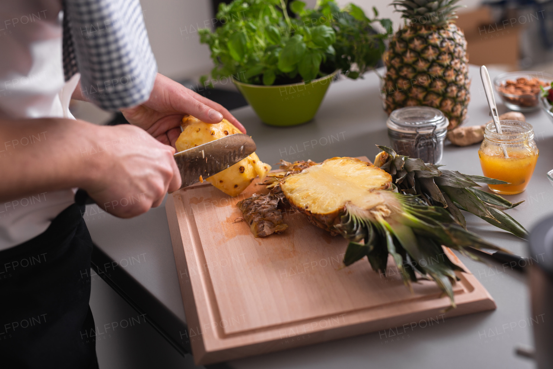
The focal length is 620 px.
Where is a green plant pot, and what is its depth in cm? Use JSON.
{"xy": [286, 101], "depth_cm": 103.7}
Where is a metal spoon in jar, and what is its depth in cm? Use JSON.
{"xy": [492, 103], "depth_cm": 82.8}
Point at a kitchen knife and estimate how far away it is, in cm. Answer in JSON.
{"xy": [202, 160], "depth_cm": 78.1}
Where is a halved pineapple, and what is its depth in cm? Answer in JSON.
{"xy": [365, 217], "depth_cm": 68.4}
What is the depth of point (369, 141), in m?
0.99
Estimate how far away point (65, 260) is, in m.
0.71
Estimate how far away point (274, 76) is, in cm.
100.9
